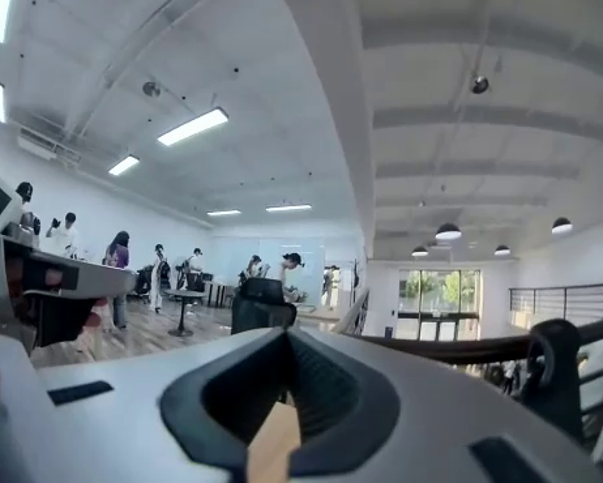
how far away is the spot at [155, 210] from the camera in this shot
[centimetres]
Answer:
496.5 cm.
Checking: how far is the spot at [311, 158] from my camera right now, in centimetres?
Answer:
404.4 cm.
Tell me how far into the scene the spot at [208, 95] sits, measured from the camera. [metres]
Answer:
2.315 m.
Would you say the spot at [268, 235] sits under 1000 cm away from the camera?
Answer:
Yes.
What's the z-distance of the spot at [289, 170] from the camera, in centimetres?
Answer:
452.5 cm.
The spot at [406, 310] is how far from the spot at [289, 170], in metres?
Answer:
6.566 m.
